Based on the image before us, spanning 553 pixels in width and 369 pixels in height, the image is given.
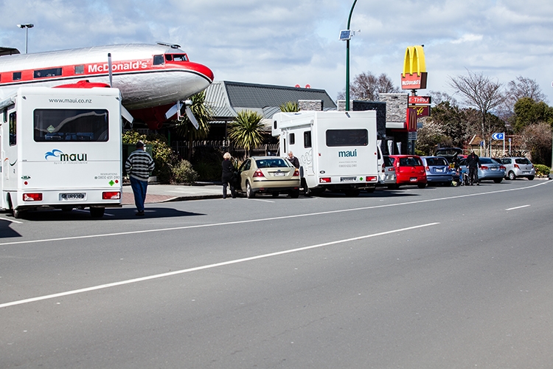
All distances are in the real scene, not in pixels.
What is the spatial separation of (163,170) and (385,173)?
978cm

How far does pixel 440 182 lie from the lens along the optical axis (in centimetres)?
3284

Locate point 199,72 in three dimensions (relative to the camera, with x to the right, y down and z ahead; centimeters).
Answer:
(-346, -502, 3011)

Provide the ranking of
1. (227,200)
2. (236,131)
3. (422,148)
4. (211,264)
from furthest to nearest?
1. (422,148)
2. (236,131)
3. (227,200)
4. (211,264)

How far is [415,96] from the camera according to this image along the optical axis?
2035 inches

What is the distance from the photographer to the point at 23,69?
31.6 meters

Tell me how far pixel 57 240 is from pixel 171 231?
2274mm

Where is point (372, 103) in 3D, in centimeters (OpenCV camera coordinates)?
(615, -516, 4288)

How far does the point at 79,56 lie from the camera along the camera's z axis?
1198 inches

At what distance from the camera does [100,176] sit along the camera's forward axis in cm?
1534

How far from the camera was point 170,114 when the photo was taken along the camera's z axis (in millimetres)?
31500

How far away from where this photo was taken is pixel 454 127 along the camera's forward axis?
73.9 meters

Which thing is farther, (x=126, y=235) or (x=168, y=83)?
(x=168, y=83)

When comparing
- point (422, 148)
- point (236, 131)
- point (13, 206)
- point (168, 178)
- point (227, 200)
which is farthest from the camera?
point (422, 148)

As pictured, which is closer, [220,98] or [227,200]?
[227,200]

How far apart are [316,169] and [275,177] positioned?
1754 mm

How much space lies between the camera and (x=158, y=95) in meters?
30.6

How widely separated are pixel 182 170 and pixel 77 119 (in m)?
14.0

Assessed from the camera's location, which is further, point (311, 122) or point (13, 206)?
point (311, 122)

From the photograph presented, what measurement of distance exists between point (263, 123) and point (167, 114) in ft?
25.7

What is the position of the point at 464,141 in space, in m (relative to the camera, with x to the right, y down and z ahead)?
(21.49, -4.94, 76.81)

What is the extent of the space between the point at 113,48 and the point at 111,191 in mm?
16826

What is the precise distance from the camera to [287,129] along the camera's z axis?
87.4 feet
